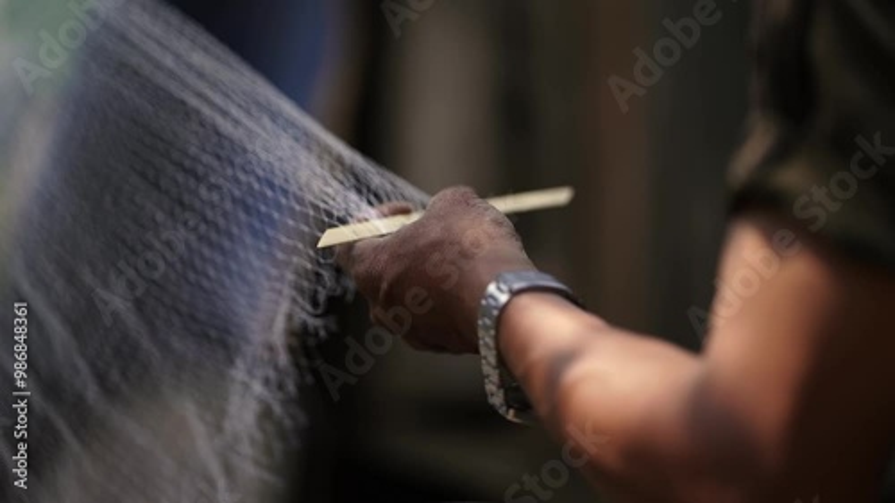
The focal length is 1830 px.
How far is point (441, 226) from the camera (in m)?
0.928
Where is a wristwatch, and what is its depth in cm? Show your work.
Location: (487, 339)
Edge pixels: (500, 412), (518, 271)
Apparent size = √((518 − 500)² + (412 − 271)²) = 142 px
Real size ≈ 6.5 cm
Distance from the camera = focal length × real size ÷ apparent size = 1830 × 6.5 ÷ 142 = 83.8 cm
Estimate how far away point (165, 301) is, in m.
1.115
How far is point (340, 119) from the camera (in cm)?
118.7
